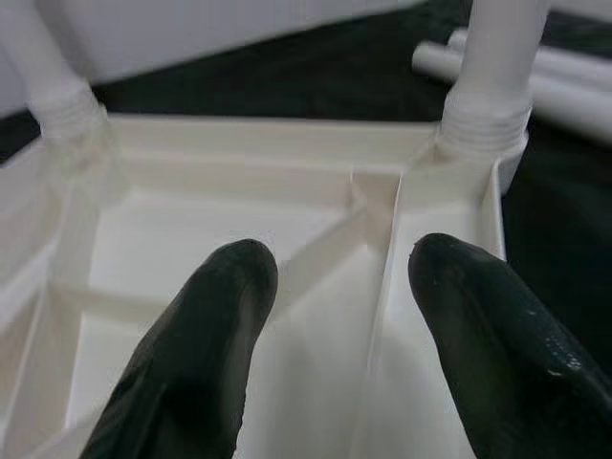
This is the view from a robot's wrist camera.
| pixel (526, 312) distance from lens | 2.5 inches. |
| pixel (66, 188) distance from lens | 10.6 inches. |
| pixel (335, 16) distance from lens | 18.1 inches. |
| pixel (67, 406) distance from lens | 6.9 inches. |
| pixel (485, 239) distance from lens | 7.3 inches. |
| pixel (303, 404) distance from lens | 5.9 inches. |
